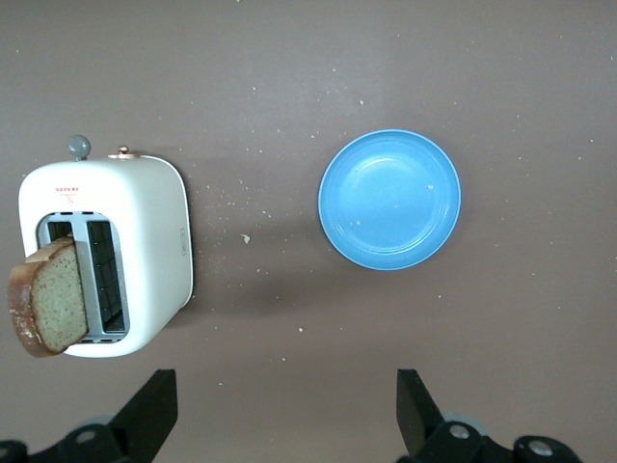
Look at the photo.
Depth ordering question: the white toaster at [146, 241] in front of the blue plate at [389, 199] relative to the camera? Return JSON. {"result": true}
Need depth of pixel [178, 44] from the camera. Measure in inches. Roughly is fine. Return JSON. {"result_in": 20}
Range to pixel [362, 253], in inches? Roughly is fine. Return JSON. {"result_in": 22}
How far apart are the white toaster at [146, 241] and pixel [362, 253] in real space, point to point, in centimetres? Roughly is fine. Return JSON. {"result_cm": 29}
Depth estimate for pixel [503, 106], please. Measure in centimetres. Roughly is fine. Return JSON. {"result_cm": 52}
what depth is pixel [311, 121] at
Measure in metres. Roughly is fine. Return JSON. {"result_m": 0.52}
